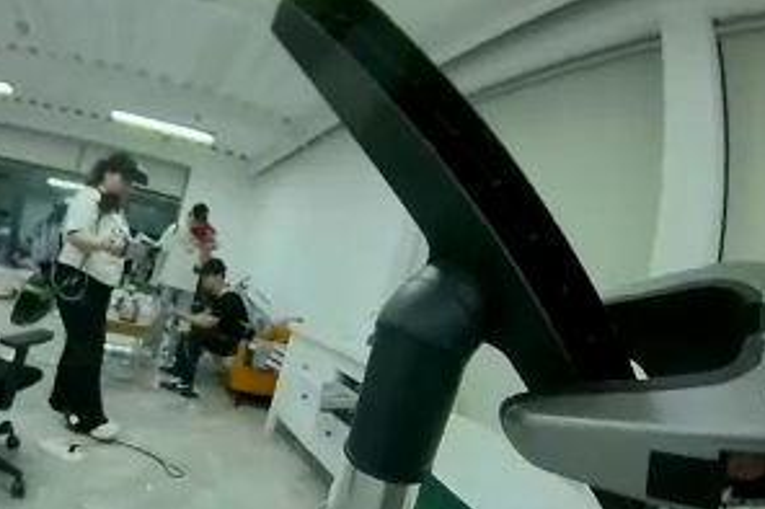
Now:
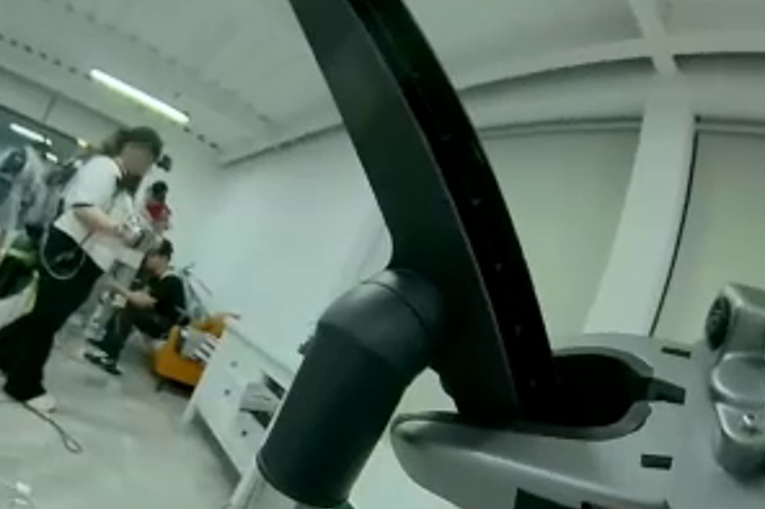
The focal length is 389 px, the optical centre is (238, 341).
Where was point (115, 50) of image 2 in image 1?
[129, 88]
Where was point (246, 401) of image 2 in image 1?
[325, 402]
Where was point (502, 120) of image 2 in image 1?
[522, 69]
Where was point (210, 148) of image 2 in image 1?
[240, 161]
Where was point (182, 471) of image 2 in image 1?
[273, 480]
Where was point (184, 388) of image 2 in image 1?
[262, 399]
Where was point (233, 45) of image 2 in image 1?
[240, 57]
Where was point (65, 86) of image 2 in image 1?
[91, 132]
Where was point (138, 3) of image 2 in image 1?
[140, 40]
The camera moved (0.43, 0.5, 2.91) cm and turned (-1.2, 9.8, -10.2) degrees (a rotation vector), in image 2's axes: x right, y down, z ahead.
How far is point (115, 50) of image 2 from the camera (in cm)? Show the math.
Match in image 1: (129, 88)
Lens distortion: too large to triangulate
Depth: about 349.7 cm
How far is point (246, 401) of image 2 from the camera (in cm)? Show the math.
Match in image 1: (325, 402)
Lens distortion: small
Without the rotation = (325, 402) rotated by (1.2, -9.8, 10.2) degrees = (246, 401)
Parallax in x = 246 - 246 = 0 px, too small to triangulate
Depth: about 183.4 cm
